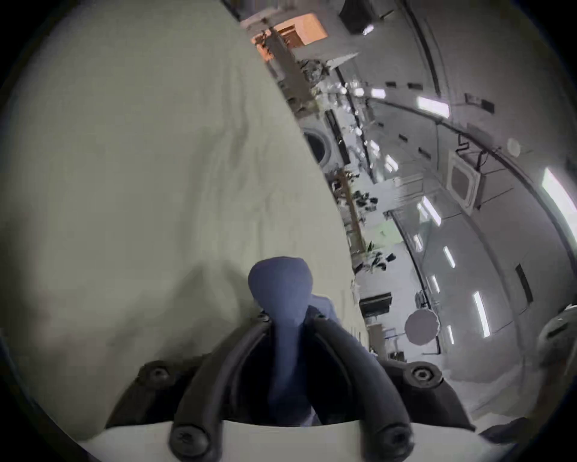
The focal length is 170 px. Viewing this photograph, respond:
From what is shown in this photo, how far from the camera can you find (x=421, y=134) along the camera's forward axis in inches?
212.01

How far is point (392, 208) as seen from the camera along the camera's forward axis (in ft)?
21.892

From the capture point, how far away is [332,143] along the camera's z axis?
1.403 meters

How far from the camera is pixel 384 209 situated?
22.171 feet

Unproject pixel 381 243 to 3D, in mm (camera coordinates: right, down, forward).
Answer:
(2955, 392, 4954)

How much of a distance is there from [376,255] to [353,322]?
4.027 m

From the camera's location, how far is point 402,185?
6032mm

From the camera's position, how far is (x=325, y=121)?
4.120ft

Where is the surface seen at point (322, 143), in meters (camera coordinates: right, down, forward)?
(0.310, -0.807, 1.424)

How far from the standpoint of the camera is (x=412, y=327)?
2632 mm

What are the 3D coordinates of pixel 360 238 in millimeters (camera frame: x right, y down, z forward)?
(1020, 102, 2293)

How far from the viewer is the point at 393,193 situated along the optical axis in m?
6.295

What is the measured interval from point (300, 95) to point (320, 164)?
0.691 m

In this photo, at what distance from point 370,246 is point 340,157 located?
3373 millimetres

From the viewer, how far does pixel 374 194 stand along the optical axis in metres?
6.495
